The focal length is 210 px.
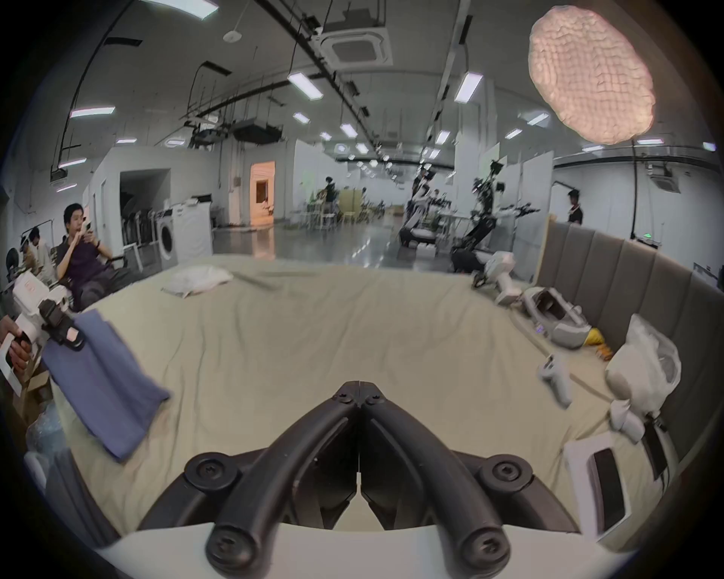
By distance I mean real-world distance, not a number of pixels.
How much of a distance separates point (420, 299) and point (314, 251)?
3.003m

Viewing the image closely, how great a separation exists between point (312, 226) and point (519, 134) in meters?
7.315

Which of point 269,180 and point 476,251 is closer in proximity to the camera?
point 476,251

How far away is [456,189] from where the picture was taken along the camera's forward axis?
4.943m

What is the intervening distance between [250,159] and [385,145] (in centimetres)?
476.3

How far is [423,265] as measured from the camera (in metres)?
2.912

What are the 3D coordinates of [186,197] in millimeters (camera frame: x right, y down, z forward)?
(-5300, -2796, 4639)

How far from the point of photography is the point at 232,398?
27.7 cm

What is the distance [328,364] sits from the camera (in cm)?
38.3

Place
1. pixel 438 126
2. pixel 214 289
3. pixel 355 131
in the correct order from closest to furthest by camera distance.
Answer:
pixel 214 289
pixel 438 126
pixel 355 131

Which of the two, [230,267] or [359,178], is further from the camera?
[359,178]

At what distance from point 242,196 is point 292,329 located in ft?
25.914

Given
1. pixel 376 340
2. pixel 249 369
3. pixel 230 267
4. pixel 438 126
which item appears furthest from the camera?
pixel 438 126

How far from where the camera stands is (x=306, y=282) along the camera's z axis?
0.761 m

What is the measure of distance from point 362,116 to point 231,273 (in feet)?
25.618

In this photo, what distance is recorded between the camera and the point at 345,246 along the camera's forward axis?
3.815 meters

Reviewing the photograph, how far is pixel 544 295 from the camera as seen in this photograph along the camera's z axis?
576 millimetres

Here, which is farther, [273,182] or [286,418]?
[273,182]

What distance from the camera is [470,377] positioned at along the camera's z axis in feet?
1.173

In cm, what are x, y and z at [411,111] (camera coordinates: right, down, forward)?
(163.2, -592.5, 535.5)

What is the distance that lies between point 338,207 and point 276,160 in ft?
9.078

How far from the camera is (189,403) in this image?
9.45 inches

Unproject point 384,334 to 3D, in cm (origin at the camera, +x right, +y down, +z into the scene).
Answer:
(5.0, 10.3, 48.7)
